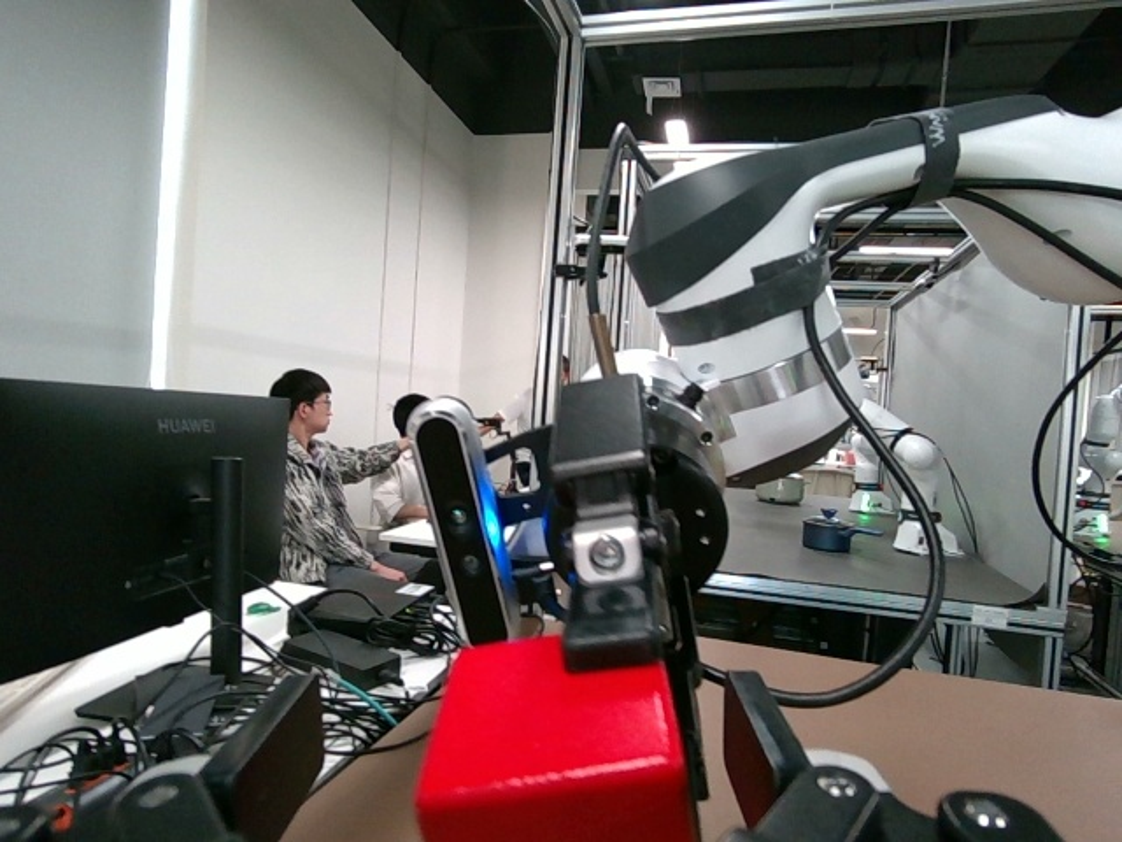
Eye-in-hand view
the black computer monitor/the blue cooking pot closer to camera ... The black computer monitor.
